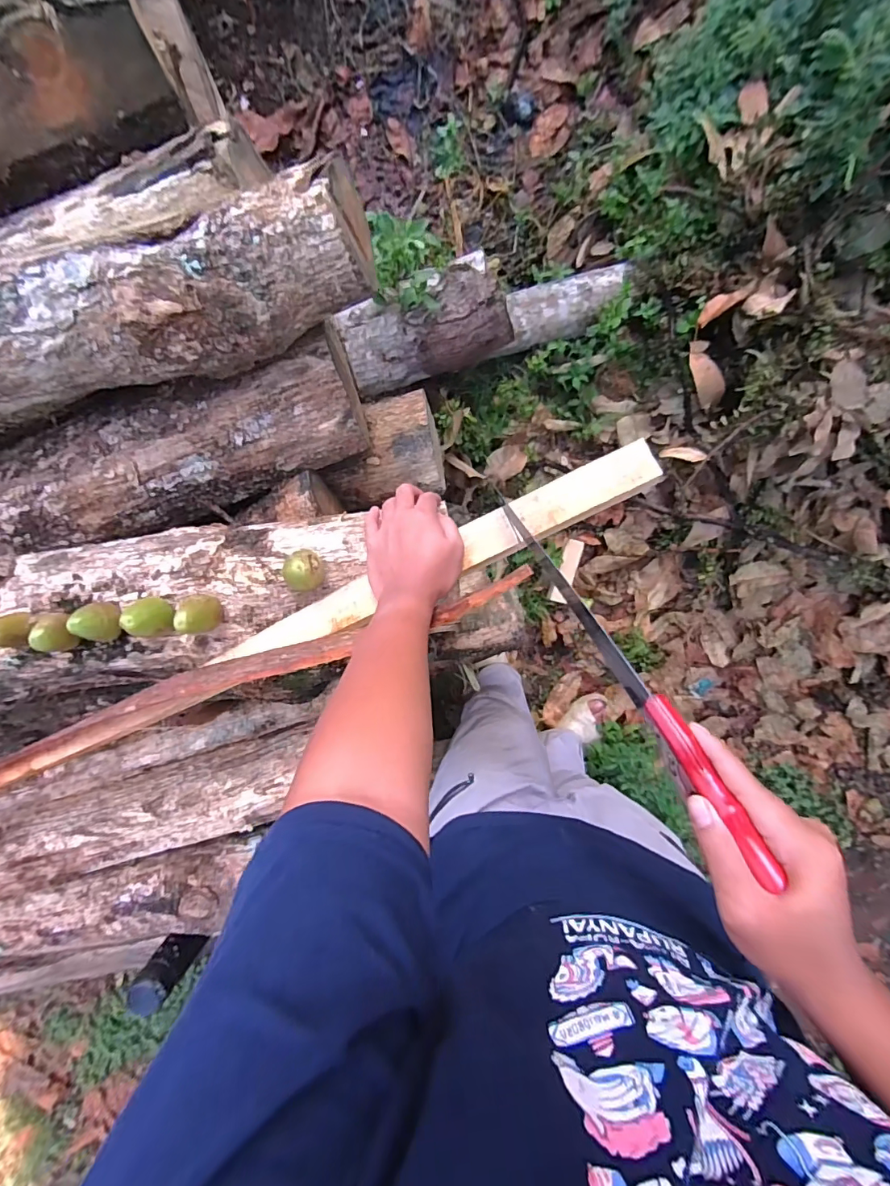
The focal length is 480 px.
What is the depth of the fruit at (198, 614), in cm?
54.4
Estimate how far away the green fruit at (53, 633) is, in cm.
54.1
